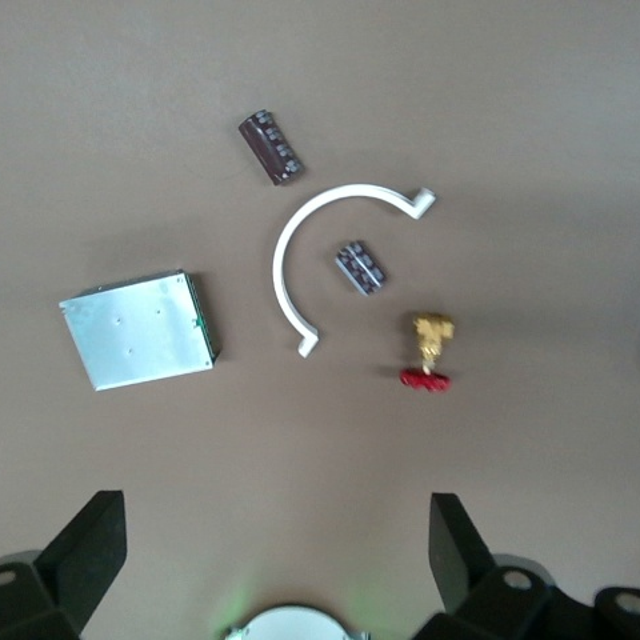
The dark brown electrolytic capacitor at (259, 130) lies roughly 37.0 cm from the fingertips.
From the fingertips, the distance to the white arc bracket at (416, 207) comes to 36.6 cm.
